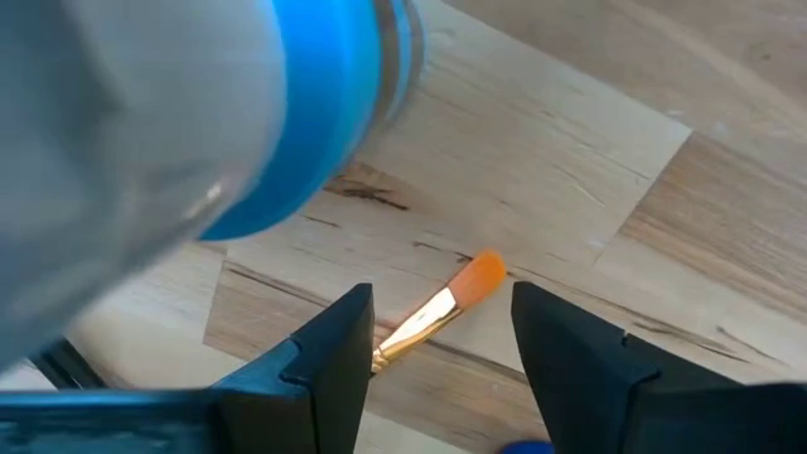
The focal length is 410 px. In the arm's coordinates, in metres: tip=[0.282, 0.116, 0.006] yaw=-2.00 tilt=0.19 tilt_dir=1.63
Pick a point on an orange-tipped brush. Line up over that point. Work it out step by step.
Orange-tipped brush: pixel (457, 293)
Going straight down, the gripper lands at: (455, 268)
Gap right in the picture ≈ 0.001 m
Gap up in the picture ≈ -0.009 m
Picture right, in the arm's axes = (cos(yaw), sin(yaw)) = (cos(-2.00), sin(-2.00)) = (-0.416, -0.909)
Picture up, in the arm's axes = (-sin(yaw), cos(yaw)) = (0.909, -0.416)
Move = gap right · picture right + gap up · picture up = 0.001 · (-0.416, -0.909) + (-0.009) · (0.909, -0.416) = (-0.009, 0.003) m
Goal = tip + move = (0.282, 0.116) + (-0.009, 0.003) = (0.273, 0.119) m
Length of the move = √((-0.009)² + 0.003²) = 0.009 m
Lined up before the move (within 0.02 m)? 0.009 < 0.02, so yes
